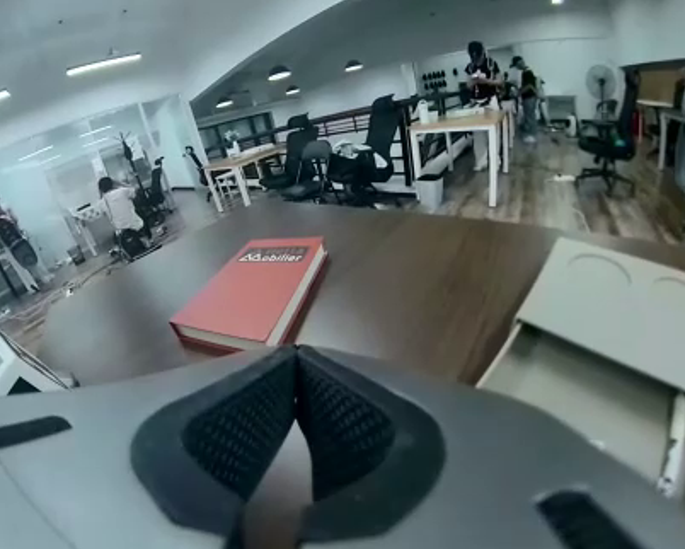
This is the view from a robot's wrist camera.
[request] Pixel (408, 174) and pixel (324, 0): distance in meters? Roughly is fine. Number only.
[reply] 2.0
[request] Is pixel (242, 38) set back farther from the camera than pixel (321, 11)?
[reply] Yes.
[request] depth from camera for pixel (408, 174)
Use meters. Roughly is fine. Number only.
[reply] 2.5
[request] Is pixel (351, 144) less than 5.5 m away from where the picture was taken?
[reply] Yes.
[request] What's the distance to pixel (324, 0) from the camera position in meters? Roughly is fine. Number only.
[reply] 1.7
[request] Need to know if pixel (316, 294) is further from the camera than pixel (169, 123).
[reply] No.
